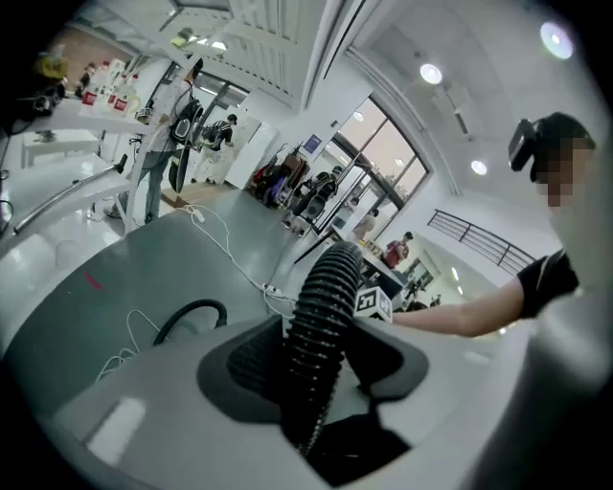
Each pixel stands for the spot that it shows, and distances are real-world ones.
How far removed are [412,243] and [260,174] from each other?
6087 millimetres

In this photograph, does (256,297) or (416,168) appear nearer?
(256,297)

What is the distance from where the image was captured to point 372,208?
4726 millimetres

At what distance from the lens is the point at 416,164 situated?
420.1 cm

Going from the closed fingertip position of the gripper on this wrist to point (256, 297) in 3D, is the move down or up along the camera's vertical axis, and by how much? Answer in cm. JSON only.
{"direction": "down", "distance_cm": 36.7}

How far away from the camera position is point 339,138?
3.564m

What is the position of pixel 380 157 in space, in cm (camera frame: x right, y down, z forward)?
(225.3, -283.1, 397.7)

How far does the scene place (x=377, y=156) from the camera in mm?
3954

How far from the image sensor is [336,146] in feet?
12.097

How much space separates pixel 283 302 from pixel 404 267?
6.421 m

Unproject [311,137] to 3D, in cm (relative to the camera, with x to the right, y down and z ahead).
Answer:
(3.0, -284.4, 329.3)

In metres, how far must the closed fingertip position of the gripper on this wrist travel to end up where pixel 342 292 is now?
0.027

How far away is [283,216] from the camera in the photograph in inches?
141.39

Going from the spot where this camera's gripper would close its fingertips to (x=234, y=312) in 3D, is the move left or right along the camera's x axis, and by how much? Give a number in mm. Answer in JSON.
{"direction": "left", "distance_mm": 519}

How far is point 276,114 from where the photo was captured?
2829 mm

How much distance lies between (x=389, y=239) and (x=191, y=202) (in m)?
5.769

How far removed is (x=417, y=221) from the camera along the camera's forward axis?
16.060 ft

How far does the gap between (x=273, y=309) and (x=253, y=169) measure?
3191mm

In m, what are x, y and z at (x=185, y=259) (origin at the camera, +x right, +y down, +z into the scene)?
(-0.924, 0.109, 0.872)

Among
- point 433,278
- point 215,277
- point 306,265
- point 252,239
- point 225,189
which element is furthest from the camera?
point 433,278

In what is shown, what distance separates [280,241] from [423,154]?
221.73 inches

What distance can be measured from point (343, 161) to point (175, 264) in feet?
14.820

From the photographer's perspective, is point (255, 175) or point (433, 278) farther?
point (433, 278)

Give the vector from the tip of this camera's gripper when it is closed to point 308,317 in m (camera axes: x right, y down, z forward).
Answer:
(-0.009, -0.004, -0.017)

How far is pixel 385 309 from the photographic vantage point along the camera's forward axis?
0.269 m

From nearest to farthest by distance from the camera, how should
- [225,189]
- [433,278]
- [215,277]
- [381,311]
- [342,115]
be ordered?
[381,311] → [215,277] → [225,189] → [342,115] → [433,278]
